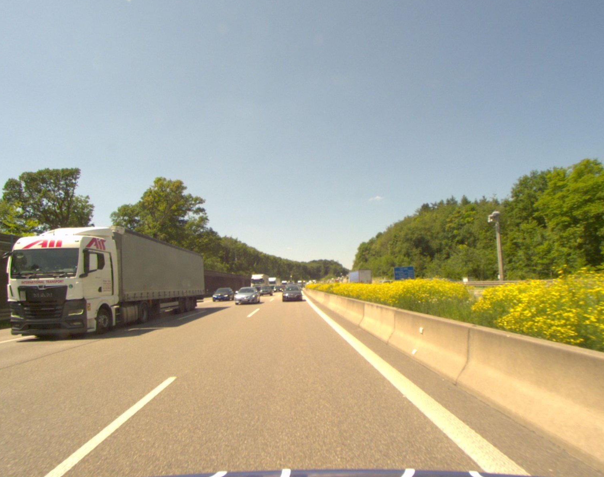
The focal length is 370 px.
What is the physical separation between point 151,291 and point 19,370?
9.39 m

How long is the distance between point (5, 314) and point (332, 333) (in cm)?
1825

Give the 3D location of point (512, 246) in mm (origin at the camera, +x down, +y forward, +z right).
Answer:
(1665, 57280, 31797)

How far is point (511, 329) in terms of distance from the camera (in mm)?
4468

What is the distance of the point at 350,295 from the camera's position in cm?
1488

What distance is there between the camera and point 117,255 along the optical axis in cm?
1398

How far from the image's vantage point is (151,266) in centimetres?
1714

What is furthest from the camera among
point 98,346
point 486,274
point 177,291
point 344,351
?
point 486,274

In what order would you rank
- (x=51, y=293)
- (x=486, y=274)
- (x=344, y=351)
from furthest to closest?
(x=486, y=274)
(x=51, y=293)
(x=344, y=351)

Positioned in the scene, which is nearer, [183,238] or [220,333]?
[220,333]

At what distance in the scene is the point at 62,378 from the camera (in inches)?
258

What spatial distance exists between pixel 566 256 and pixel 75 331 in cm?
4733

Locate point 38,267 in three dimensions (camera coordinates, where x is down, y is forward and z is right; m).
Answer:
(1.05, 12.36, -9.26)

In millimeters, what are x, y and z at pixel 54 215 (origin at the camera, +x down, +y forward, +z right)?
(-4039, 66837, -45993)

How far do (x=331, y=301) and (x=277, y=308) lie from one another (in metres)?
4.41

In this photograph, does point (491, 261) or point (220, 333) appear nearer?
point (220, 333)

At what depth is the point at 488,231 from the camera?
6696cm

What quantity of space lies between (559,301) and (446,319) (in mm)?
2507

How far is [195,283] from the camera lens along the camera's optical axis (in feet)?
80.6

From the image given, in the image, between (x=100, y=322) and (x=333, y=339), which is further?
(x=100, y=322)

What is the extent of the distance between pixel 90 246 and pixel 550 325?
12.8 meters

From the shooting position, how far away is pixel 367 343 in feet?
31.0

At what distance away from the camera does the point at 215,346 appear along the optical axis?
965cm
